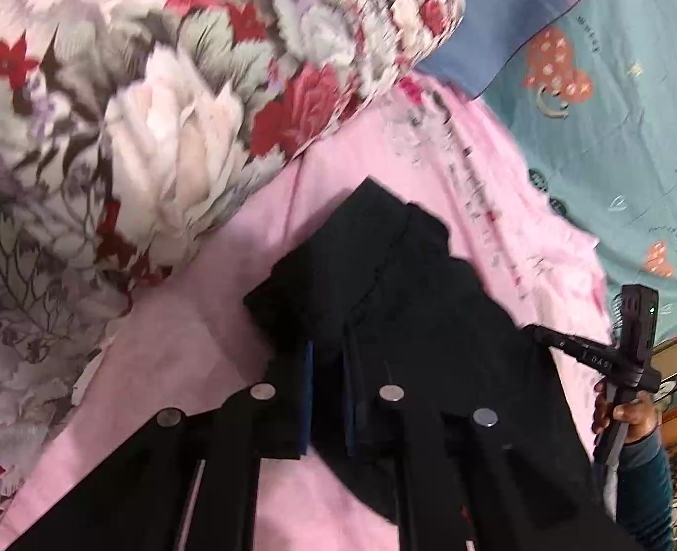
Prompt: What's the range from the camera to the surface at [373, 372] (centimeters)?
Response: Around 8.5 centimeters.

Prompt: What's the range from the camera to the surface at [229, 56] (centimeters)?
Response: Around 7.7 centimeters.

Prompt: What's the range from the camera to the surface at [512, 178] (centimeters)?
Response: Around 45.0 centimeters.

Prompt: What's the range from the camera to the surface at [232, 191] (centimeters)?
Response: Around 11.8 centimeters.

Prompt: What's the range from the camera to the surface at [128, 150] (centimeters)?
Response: Around 5.8 centimeters.

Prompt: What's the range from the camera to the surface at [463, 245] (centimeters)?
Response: Around 30.1 centimeters.

